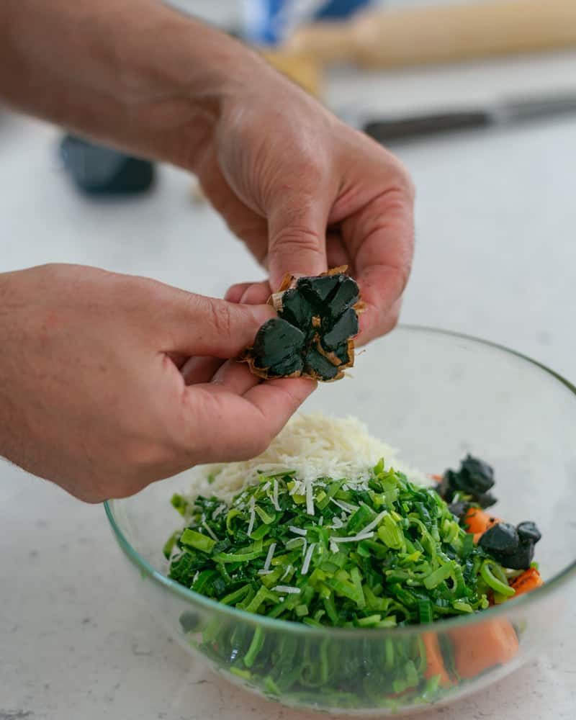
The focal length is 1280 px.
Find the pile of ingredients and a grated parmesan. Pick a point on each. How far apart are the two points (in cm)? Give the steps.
Pile of ingredients: at (351, 554), depth ≈ 57.8 cm
Grated parmesan: at (305, 459), depth ≈ 61.3 cm
Difference across the image ≈ 4.5 cm
Depth difference = 61.3 − 57.8 = 3.5 cm
Distance = √(difference across the image² + depth difference²) = √(4.5² + 3.5²) = 5.7 cm
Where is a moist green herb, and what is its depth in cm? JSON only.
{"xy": [335, 553], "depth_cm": 57.5}
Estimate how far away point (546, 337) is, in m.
0.863
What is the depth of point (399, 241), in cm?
68.0
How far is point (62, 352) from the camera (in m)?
0.547
